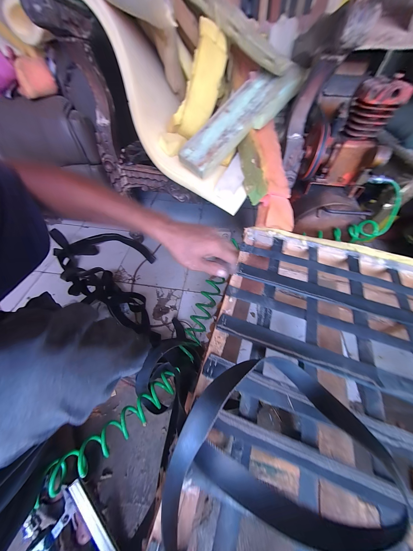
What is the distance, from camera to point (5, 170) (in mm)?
225

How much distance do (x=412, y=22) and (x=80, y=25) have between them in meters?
0.767

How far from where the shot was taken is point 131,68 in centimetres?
41.9

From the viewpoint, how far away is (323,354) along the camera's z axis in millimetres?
304

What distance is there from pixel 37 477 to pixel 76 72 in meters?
0.995

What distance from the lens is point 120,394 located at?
519 millimetres

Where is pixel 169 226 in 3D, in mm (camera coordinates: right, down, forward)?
(-58, -78, 277)

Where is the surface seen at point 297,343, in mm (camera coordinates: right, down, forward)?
(163, 122, 315)

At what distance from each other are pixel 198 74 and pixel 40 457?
0.893 meters

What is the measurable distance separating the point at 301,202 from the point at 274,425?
0.654 m

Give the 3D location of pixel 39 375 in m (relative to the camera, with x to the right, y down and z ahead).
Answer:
(-0.133, 0.080, 0.140)

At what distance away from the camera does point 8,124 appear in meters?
0.605

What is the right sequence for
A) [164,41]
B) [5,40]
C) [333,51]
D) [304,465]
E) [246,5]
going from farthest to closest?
1. [246,5]
2. [5,40]
3. [164,41]
4. [333,51]
5. [304,465]

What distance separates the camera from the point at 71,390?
155 mm

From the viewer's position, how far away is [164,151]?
0.498 m

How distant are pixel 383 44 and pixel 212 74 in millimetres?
462

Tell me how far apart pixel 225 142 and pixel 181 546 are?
0.682 metres

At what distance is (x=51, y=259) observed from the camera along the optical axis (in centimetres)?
72.9

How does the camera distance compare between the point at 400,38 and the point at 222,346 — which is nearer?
the point at 222,346

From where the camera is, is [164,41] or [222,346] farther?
[164,41]

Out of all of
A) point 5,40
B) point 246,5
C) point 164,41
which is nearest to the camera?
point 164,41

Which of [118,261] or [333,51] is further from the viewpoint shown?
[118,261]

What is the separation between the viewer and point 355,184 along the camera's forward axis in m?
0.524
